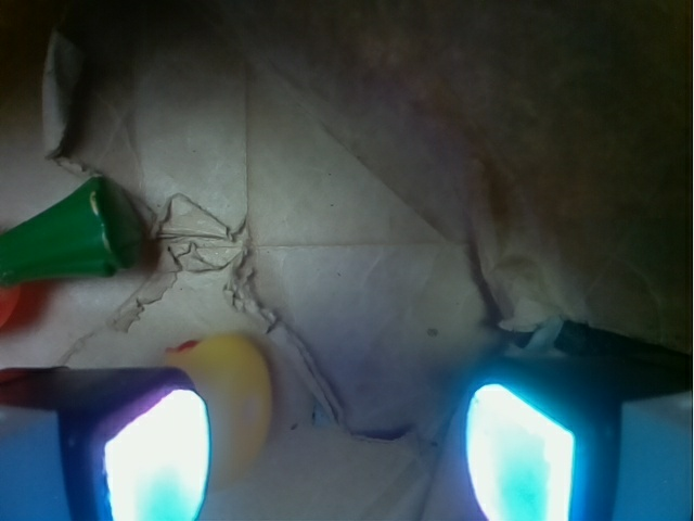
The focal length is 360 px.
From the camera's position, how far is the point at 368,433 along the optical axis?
10.3cm

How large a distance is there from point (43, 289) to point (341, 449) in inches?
3.75

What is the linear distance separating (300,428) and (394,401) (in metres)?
0.03

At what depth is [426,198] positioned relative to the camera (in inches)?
4.11

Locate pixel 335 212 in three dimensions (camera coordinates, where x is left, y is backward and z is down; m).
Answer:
(-0.002, -0.104, -0.015)

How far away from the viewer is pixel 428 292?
0.11 meters

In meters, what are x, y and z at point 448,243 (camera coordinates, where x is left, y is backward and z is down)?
(-0.035, -0.106, -0.006)

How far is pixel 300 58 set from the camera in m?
0.10

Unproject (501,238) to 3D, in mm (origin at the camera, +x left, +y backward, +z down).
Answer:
(-45, -93, -7)

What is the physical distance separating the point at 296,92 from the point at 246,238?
0.145ft

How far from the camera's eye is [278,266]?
3.99 inches

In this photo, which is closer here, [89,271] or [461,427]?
[89,271]

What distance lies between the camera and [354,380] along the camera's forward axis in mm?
102

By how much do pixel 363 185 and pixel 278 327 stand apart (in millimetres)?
47

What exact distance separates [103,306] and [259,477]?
0.213 feet

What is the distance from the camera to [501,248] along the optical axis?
0.09 meters

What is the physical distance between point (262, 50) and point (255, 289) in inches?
2.67

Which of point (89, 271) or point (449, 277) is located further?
point (449, 277)

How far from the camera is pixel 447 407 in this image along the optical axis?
104mm

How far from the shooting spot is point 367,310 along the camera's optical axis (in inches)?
4.09
